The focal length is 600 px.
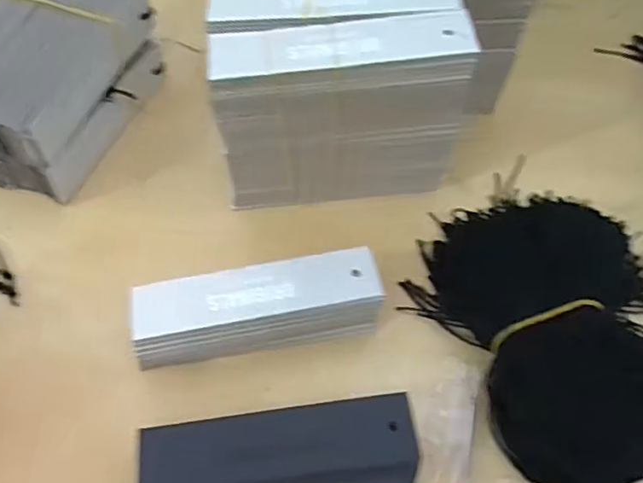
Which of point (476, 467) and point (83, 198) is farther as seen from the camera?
point (83, 198)

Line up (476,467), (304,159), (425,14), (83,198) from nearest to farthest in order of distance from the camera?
(476,467)
(425,14)
(304,159)
(83,198)

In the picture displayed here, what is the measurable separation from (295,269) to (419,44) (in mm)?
124

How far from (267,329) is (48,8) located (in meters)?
0.24

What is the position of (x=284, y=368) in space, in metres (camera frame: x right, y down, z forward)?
(-0.020, 0.069, 0.318)

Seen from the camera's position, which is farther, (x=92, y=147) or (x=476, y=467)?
(x=92, y=147)

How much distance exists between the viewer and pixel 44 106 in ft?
1.11

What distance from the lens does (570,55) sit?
0.46 meters

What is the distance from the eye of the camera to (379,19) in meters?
0.31

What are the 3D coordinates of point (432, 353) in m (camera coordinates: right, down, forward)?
(0.059, 0.060, 0.319)

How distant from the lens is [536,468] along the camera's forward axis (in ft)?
0.90

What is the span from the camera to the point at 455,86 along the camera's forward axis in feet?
1.02

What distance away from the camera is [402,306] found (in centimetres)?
33.6

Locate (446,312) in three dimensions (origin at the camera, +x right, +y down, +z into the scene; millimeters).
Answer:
(67, 40, 328)

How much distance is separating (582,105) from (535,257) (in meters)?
0.16

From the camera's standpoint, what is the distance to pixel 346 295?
0.999ft

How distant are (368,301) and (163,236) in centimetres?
14.2

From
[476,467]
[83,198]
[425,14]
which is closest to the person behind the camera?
[476,467]

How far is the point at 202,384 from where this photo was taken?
30.7 cm

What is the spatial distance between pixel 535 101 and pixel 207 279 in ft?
0.87

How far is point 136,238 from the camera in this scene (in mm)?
369

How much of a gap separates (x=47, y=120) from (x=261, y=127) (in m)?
0.13
